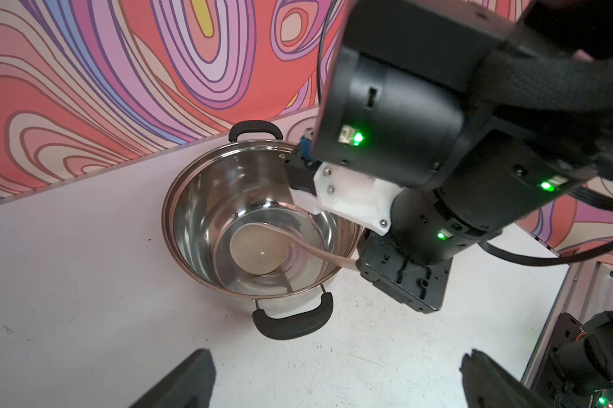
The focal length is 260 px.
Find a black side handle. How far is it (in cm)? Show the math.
Position in the image: (253, 124)
Edge pixels: (229, 131), (279, 129)
Size in the image = √((279 − 229)² + (131 − 129)²) = 50 px
Physical size ≈ 8.1 cm
Distance from the camera = focal length × physical size ÷ size in the image = 260 × 8.1 ÷ 50 = 42.1 cm
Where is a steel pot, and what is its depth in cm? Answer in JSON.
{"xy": [230, 189], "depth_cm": 42.1}
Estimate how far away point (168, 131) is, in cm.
54.9
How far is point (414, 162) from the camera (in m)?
0.105
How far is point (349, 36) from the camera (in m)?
0.084
